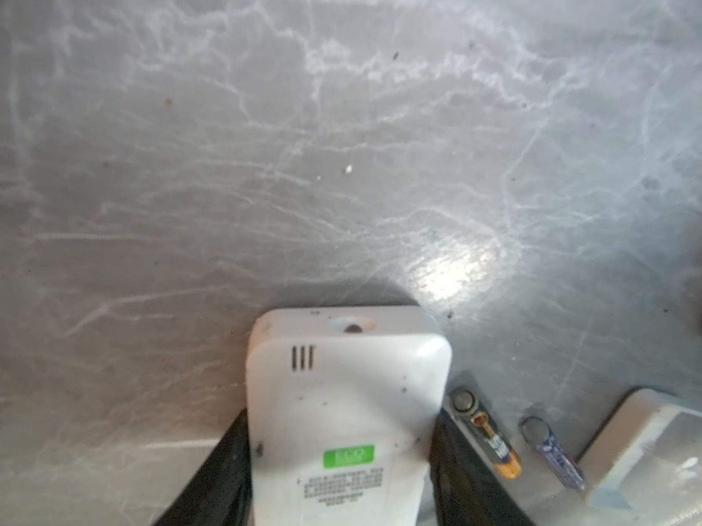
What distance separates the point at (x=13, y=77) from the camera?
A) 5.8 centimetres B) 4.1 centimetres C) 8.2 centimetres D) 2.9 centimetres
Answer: A
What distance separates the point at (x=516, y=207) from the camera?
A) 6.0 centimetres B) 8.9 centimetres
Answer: B
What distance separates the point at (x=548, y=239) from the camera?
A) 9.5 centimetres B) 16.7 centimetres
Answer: A
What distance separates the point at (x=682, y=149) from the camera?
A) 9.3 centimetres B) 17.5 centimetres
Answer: A
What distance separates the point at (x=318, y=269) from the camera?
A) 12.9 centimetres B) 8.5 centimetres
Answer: B
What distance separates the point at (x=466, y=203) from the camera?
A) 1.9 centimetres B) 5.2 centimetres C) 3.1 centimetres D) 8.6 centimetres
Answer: D
